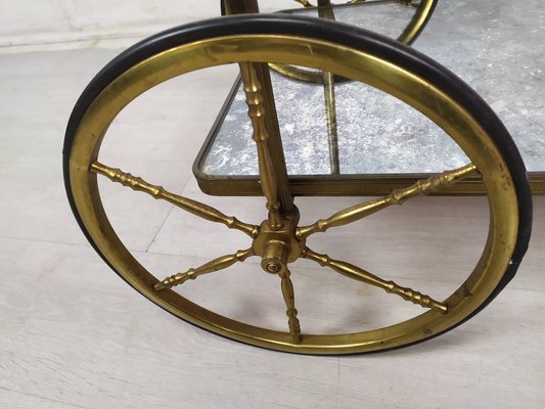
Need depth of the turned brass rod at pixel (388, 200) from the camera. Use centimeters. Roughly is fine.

Approximately 56 cm

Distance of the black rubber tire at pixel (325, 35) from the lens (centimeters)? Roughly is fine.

Approximately 46 cm

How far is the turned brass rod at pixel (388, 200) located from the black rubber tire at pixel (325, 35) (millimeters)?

Approximately 141 mm

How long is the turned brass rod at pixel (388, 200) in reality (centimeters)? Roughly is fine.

Approximately 13 cm

